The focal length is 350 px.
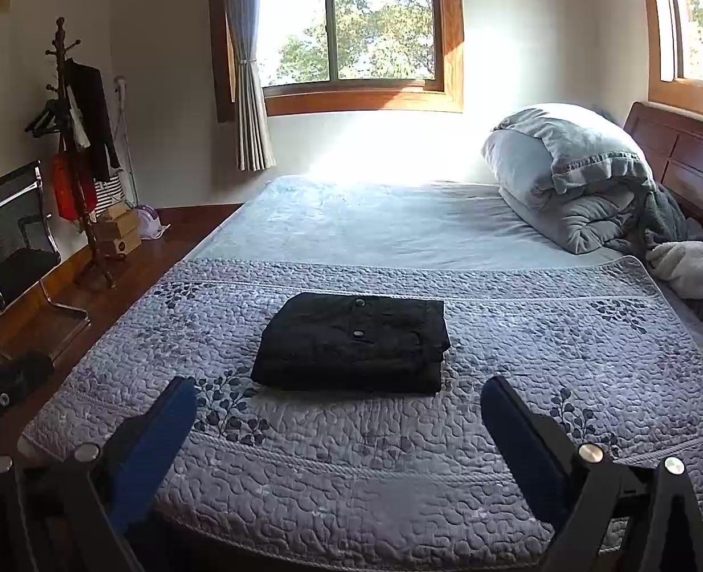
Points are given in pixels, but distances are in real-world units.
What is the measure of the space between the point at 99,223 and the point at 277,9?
1963 mm

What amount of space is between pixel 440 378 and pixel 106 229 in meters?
2.474

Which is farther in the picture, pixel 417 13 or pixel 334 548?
pixel 417 13

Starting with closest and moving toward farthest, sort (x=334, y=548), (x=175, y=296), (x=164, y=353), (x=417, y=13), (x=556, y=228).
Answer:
(x=334, y=548) → (x=164, y=353) → (x=175, y=296) → (x=556, y=228) → (x=417, y=13)

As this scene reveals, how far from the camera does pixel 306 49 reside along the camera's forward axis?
1966mm

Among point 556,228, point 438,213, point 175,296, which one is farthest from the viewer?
point 438,213

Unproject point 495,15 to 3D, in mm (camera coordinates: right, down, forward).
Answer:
(949, -1732, 1608)

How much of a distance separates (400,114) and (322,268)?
152.3 centimetres

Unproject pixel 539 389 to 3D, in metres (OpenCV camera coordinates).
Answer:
(0.352, 0.192, 0.564)

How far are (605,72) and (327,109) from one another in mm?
2017

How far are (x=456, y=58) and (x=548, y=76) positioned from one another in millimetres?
666

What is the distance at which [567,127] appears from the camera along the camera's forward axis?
0.984 meters

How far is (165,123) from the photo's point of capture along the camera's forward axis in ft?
7.236

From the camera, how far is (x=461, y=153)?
2110mm

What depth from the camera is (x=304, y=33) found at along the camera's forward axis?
6.233ft

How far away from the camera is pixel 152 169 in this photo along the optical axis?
241.1 centimetres

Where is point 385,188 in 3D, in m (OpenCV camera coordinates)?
(0.166, -0.465, 1.621)

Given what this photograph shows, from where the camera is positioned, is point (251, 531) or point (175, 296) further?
point (175, 296)

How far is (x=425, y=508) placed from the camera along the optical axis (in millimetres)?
405

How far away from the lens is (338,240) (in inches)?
47.06

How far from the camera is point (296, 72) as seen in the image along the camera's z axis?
2.063 metres

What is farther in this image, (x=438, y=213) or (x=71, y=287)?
(x=71, y=287)

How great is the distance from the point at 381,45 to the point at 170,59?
1.554 m
